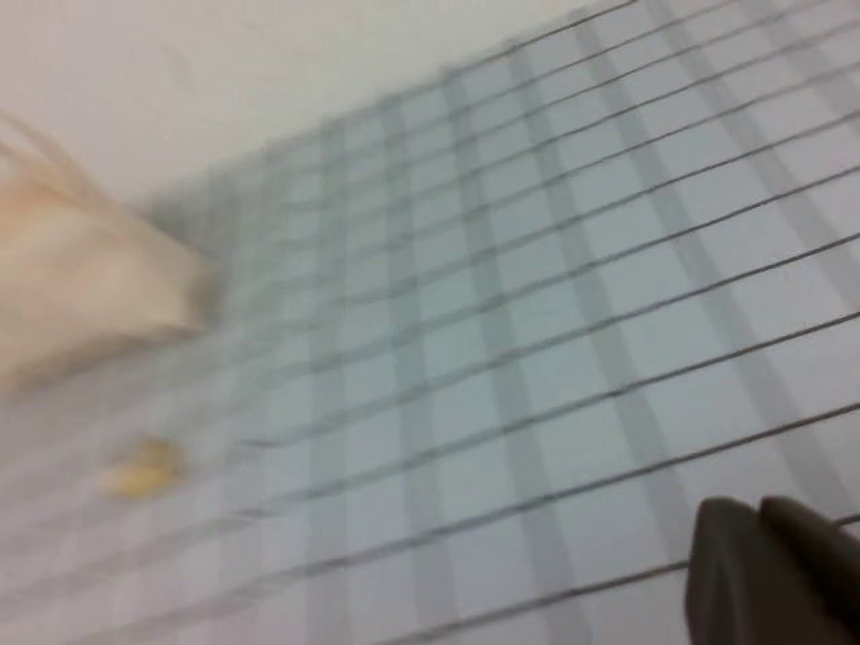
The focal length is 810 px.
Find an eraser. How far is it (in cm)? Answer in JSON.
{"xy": [147, 468], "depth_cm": 46.5}
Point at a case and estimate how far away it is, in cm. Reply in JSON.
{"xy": [74, 282], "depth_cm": 51.8}
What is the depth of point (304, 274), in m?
0.53
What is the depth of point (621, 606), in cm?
29.8
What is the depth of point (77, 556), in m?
0.46
